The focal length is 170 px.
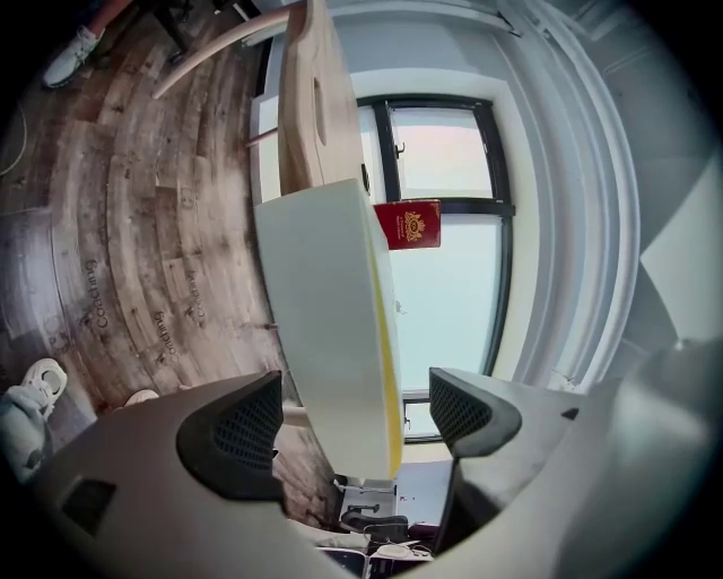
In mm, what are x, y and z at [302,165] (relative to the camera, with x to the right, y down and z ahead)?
(-53, -114, 134)

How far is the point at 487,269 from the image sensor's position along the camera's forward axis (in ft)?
3.81

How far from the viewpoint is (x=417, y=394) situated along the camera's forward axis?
58.75 inches

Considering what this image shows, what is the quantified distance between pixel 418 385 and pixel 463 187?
1.78 metres

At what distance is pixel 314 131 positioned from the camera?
147 mm

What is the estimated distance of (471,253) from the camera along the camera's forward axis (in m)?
1.15

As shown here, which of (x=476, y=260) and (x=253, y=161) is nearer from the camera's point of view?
(x=253, y=161)

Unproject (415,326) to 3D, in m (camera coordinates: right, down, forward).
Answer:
(0.460, 0.311, 1.367)

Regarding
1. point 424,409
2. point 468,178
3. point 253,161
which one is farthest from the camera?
point 424,409

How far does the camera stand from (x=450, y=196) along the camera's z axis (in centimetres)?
106.6

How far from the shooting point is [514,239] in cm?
99.6

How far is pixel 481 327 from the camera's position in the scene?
4.209 feet

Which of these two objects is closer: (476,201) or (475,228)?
(476,201)

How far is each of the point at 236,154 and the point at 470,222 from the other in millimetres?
1664

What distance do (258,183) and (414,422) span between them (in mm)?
2715

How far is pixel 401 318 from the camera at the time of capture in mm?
1367

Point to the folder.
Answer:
(321, 317)

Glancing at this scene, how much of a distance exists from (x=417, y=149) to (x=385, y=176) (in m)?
0.34
